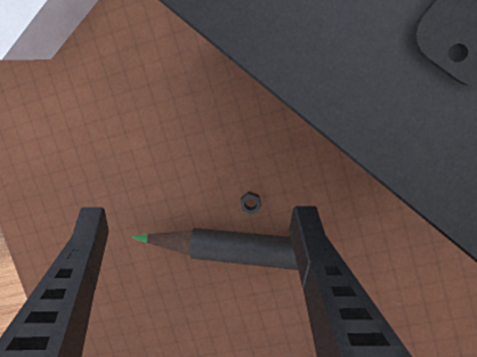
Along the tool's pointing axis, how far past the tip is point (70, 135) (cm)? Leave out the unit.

7.8

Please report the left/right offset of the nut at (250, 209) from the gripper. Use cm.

2.6 right

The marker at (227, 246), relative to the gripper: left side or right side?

right

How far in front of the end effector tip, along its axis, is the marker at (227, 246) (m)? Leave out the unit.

0.027

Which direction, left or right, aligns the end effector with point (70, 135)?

left

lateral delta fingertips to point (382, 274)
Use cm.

9.2 right

